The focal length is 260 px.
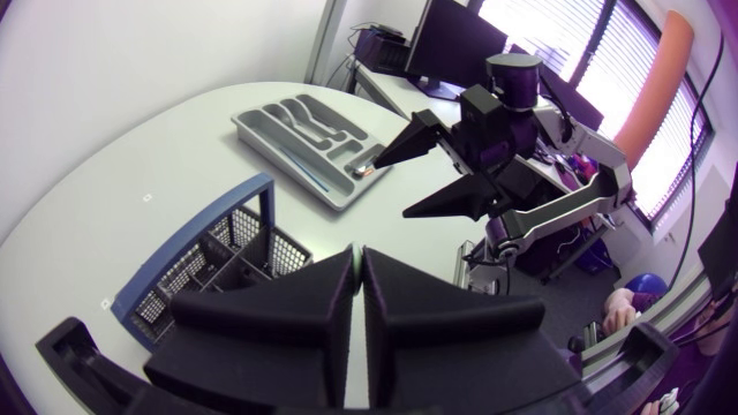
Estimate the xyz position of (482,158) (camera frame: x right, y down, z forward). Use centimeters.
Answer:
(13.2, -3.2, 25.5)

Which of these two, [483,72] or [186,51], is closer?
[186,51]

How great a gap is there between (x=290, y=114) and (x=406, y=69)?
769 millimetres

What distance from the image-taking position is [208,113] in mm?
642

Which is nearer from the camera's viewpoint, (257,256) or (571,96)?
(257,256)

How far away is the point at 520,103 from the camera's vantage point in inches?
9.36

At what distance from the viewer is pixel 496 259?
0.410 meters

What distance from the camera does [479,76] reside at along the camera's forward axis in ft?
4.464

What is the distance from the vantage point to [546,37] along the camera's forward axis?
1.595m

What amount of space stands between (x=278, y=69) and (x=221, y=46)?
0.414 metres

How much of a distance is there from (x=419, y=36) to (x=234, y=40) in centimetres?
81.5

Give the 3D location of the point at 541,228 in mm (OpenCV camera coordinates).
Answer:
(327, 73, 380)

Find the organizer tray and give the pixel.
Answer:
[306, 133]

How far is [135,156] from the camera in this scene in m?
0.448

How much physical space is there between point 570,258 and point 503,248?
170.7 centimetres

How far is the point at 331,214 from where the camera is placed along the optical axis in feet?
1.724

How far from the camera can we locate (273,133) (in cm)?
62.6

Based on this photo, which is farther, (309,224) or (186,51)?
(186,51)
